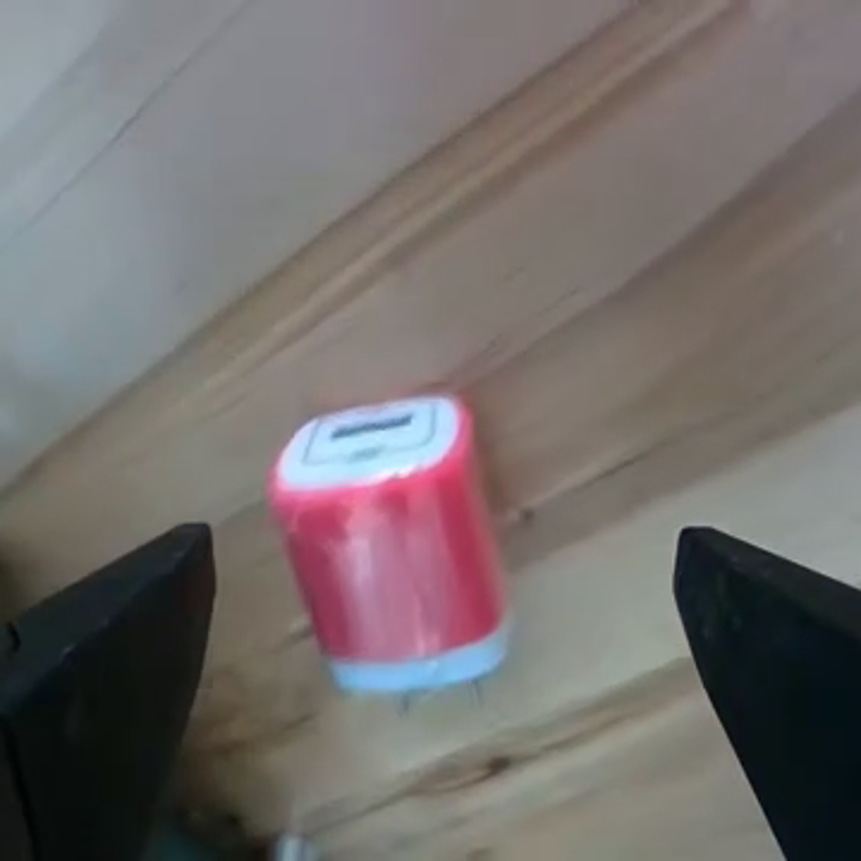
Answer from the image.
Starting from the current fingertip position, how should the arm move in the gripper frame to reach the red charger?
0.9 centimetres to the left; 1.2 centimetres up; 0.4 centimetres back.
